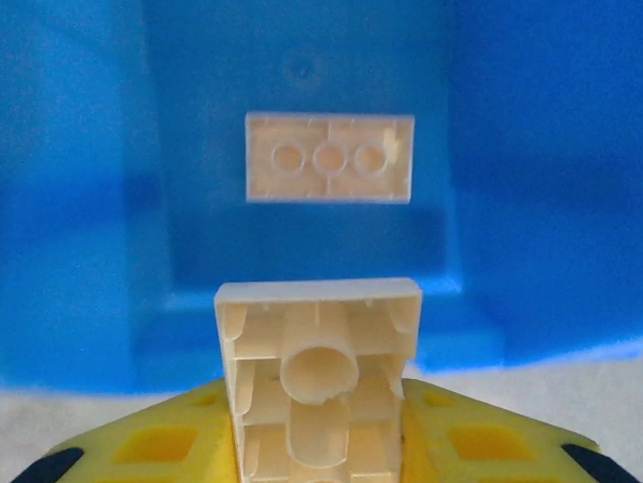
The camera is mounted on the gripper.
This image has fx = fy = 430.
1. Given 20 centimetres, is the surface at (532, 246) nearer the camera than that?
yes
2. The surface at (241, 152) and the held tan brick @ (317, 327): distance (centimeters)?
12.5
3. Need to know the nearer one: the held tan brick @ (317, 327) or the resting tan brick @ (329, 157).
held tan brick
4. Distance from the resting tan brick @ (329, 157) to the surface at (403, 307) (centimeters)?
10.0
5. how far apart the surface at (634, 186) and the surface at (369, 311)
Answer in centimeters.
7.4
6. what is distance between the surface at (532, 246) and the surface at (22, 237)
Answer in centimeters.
14.1
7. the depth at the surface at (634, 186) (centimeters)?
9.9
